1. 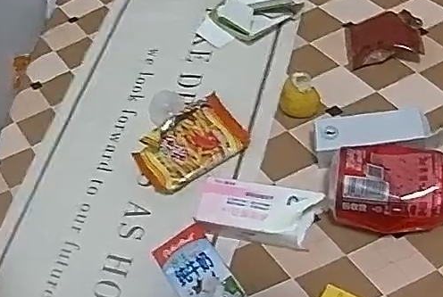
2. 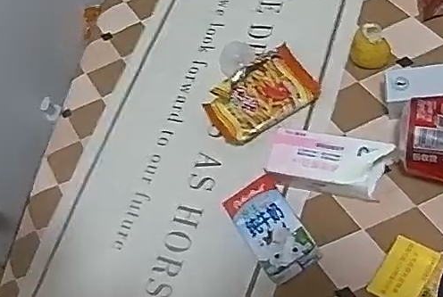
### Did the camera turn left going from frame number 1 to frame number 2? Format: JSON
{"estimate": "yes"}

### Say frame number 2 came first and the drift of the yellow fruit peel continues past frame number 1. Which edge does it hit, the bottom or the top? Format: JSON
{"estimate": "the bottom"}

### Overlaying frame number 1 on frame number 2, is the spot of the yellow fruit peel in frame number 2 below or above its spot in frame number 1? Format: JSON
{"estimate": "above"}

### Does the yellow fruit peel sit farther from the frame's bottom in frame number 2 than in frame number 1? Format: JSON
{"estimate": "yes"}

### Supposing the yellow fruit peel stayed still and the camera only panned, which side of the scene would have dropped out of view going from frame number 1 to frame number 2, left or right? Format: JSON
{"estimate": "right"}

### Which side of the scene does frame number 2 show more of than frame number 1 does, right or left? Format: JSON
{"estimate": "left"}

